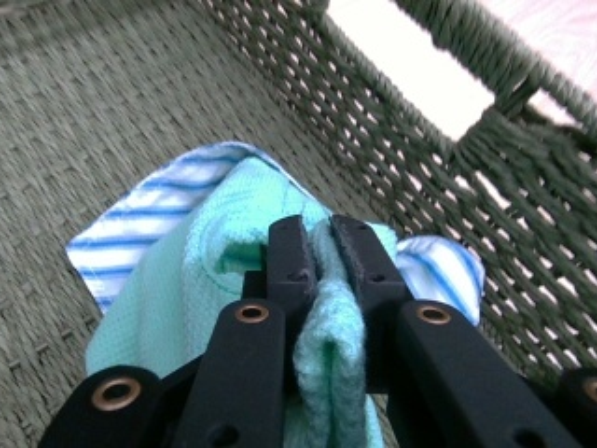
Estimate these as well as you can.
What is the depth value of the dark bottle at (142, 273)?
I can't tell, because I don't see any dark bottle.
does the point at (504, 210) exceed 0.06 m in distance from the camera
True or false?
true
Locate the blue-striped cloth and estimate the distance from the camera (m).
(133, 224), 0.187 m
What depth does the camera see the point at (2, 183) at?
The point at (2, 183) sits 0.190 m from the camera.
